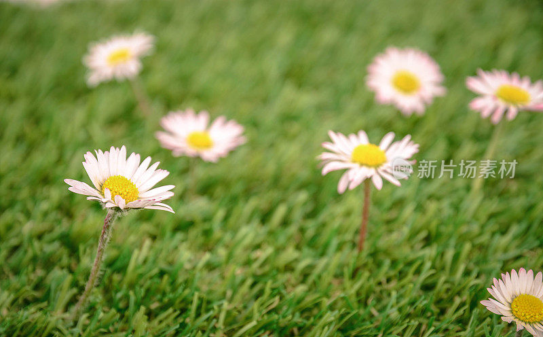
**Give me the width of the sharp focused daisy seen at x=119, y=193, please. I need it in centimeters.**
2.3

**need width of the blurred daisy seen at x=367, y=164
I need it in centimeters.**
2.3

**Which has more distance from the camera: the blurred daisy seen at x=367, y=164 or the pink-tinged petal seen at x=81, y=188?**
blurred daisy

